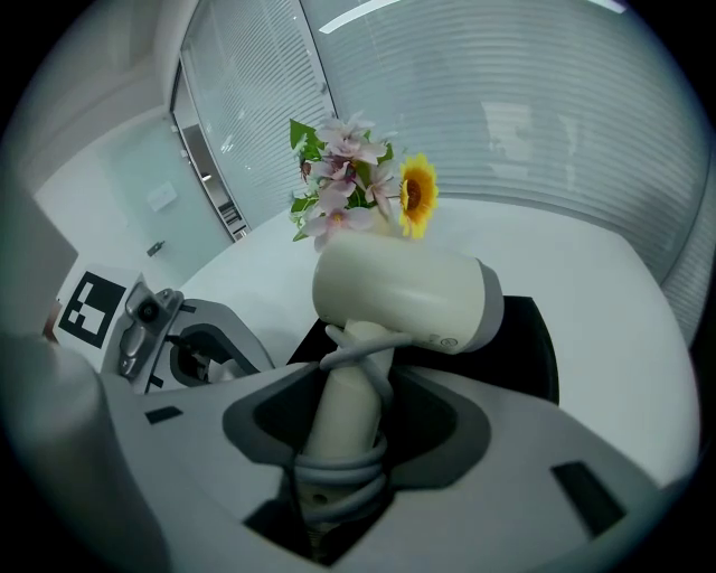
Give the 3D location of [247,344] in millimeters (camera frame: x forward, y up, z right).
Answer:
(112, -49, -87)

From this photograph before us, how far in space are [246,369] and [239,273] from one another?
0.324m

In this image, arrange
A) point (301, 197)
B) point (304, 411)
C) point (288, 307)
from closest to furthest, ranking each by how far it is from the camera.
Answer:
1. point (304, 411)
2. point (301, 197)
3. point (288, 307)

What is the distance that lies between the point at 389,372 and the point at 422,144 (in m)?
0.497

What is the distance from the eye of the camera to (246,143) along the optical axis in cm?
61.7

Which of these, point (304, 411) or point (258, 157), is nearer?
point (304, 411)

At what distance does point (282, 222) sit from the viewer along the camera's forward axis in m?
0.569

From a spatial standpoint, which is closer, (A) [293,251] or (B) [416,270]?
(B) [416,270]

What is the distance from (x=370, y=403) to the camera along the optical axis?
2.77 inches

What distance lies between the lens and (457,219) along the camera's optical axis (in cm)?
30.0

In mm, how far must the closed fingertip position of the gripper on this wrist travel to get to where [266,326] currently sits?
153

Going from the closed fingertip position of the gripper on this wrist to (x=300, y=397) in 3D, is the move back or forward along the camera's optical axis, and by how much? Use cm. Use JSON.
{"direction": "back", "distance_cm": 3.7}

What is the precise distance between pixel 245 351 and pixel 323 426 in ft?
0.273

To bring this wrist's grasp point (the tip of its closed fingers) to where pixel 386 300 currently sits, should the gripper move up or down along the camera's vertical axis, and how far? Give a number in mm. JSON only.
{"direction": "up", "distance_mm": 43}

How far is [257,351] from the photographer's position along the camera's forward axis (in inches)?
4.39

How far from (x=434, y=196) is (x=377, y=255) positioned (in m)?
0.157

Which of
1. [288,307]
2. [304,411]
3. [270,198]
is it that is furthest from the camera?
[270,198]

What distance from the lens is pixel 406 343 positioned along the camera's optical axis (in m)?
0.081

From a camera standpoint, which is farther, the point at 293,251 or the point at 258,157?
the point at 258,157

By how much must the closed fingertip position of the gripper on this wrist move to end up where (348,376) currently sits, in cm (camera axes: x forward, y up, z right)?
(-3.2, 0.7, 0.1)

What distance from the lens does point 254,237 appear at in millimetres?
534

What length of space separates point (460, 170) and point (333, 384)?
0.501 metres

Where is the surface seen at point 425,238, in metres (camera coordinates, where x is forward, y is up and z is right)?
(0.271, 0.072, 0.112)

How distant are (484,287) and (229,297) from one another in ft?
1.257

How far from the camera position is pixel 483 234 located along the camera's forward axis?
0.245m

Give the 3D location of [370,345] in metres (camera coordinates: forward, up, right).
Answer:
(0.077, -0.031, 0.005)

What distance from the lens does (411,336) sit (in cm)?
8.5
